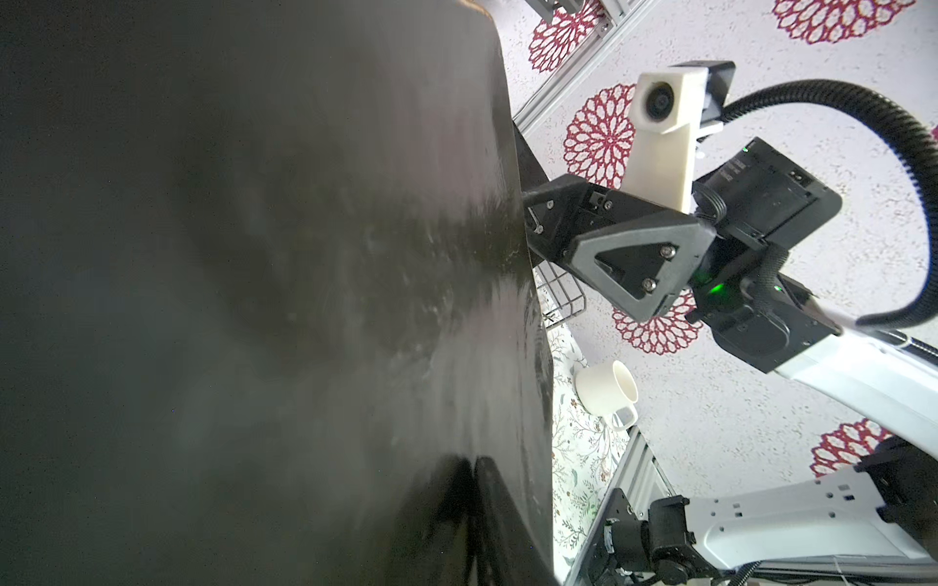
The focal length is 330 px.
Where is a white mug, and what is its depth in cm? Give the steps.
Pixel: (604, 383)
Endpoints: (583, 408), (636, 386)
Apparent span = sqrt((636 - 583)^2 + (408 - 386)^2) = 57 px
Real span: about 11.5 cm
Distance = focal length * real span / apparent span = 330 * 11.5 / 57 = 66.6 cm
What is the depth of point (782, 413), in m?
0.623
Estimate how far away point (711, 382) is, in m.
0.686
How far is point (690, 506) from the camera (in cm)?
45.7
